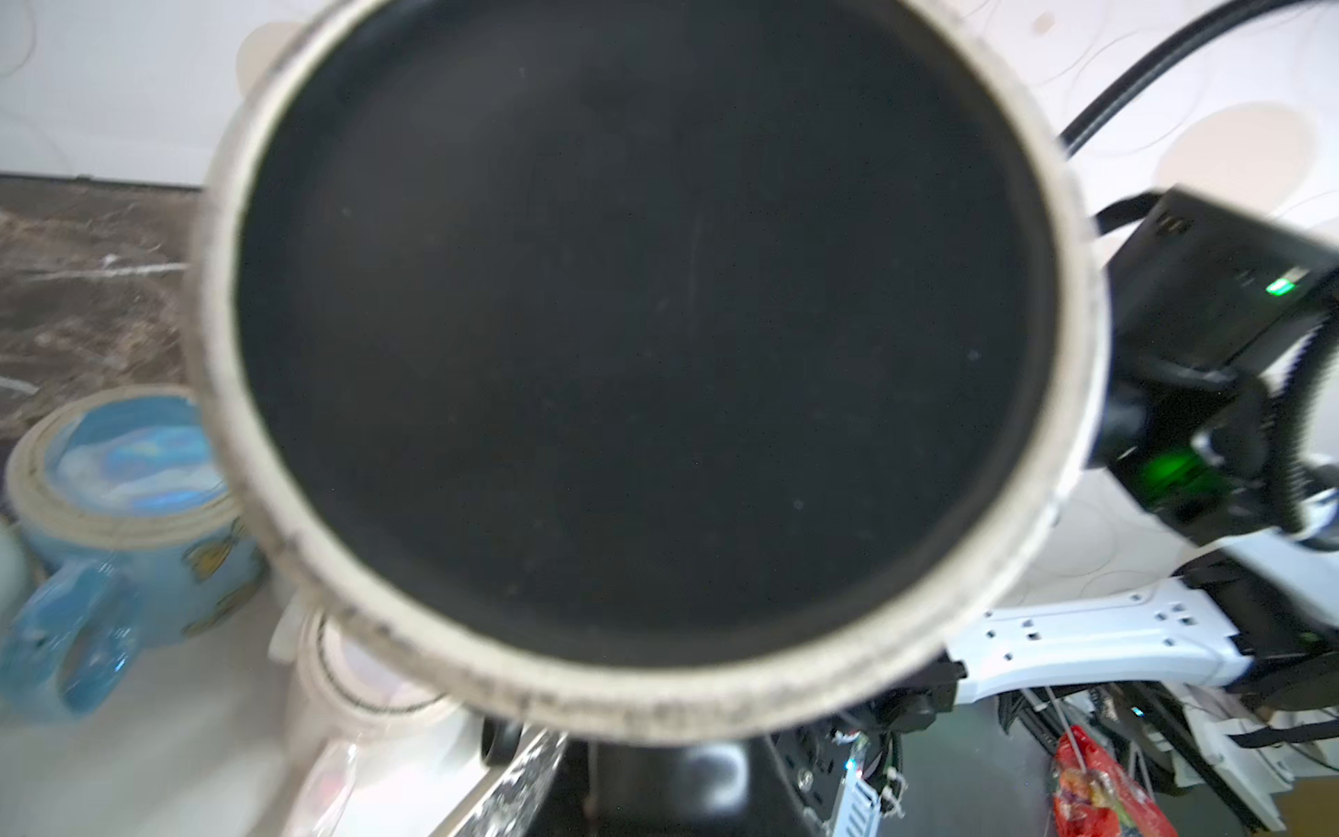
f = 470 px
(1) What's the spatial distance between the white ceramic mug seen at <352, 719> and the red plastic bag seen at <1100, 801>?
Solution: ~781 millimeters
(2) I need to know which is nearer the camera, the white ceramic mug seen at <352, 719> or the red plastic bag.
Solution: The white ceramic mug sits closer.
